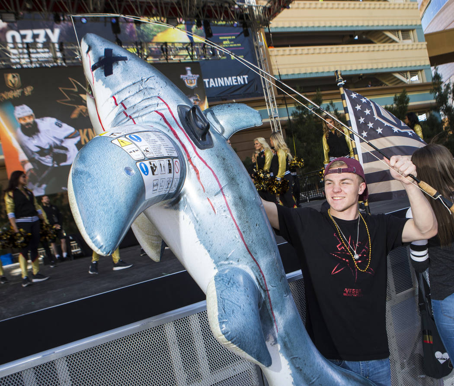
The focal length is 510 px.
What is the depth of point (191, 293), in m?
2.104
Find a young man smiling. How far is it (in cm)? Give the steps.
Pixel: (351, 264)
Opposite edges: (347, 368), (353, 159)
Size in pixels = √((353 − 347)² + (368 − 159)²) = 209 px
Real size ≈ 84.8 cm
Depth = focal length × real size ÷ size in pixels = 510 × 84.8 ÷ 209 = 206.9 cm
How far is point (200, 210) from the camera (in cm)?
162.4
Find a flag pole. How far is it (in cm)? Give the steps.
Pixel: (349, 124)
Opposite edges: (337, 69), (369, 214)
Size in pixels = √((369 − 337)² + (214 − 69)²) = 148 px
Real size ≈ 83.4 cm
Depth = focal length × real size ÷ size in pixels = 510 × 83.4 ÷ 148 = 287.4 cm
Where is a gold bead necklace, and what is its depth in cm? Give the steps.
Pixel: (345, 245)
Opposite edges: (329, 209), (368, 267)
Size in pixels = √((368 − 329)² + (267 − 209)²) = 70 px
Real size ≈ 29.2 cm
Depth = focal length × real size ÷ size in pixels = 510 × 29.2 ÷ 70 = 212.7 cm
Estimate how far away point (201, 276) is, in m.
1.655
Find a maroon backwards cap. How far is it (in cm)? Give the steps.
Pixel: (350, 169)
Opposite edges: (333, 159), (368, 191)
Size in pixels = √((368 − 333)² + (191 − 159)²) = 47 px
Real size ≈ 20.2 cm
Depth = focal length × real size ÷ size in pixels = 510 × 20.2 ÷ 47 = 219.2 cm
